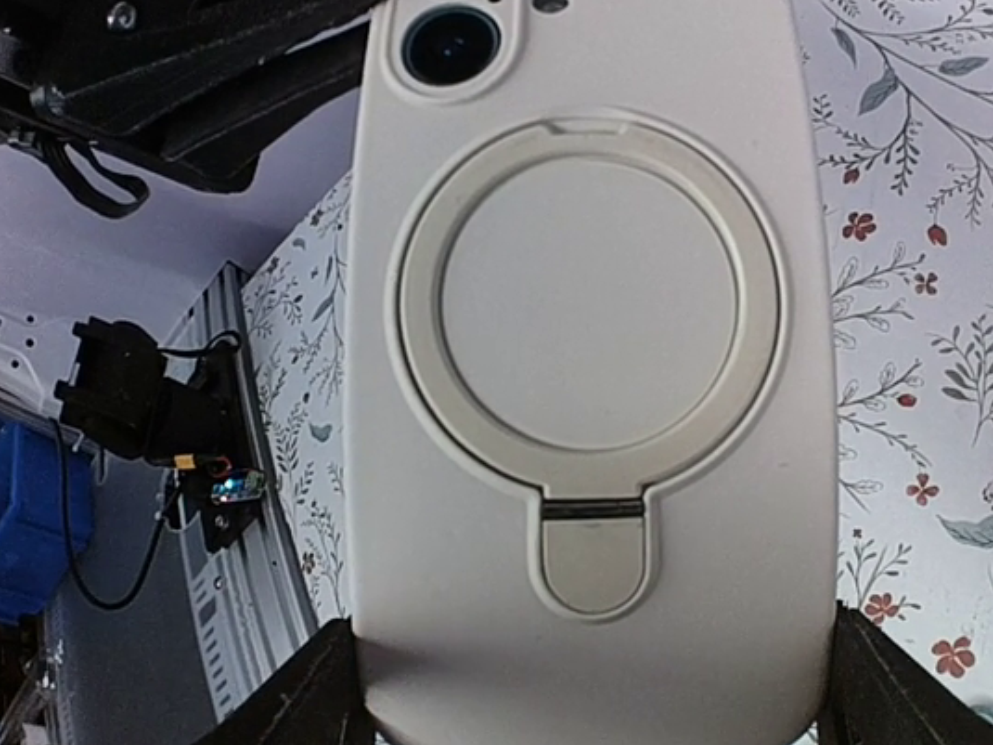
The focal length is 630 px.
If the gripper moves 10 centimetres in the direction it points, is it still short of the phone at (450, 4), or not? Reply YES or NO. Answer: NO.
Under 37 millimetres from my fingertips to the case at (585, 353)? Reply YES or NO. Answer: NO.
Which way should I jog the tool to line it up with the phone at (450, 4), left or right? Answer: Left.
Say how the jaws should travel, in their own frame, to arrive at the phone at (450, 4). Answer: 2.4 centimetres to the left, 9.6 centimetres up, 4.6 centimetres forward.
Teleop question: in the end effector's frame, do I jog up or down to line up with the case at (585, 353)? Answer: Up.
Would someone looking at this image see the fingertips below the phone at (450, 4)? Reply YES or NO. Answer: YES.
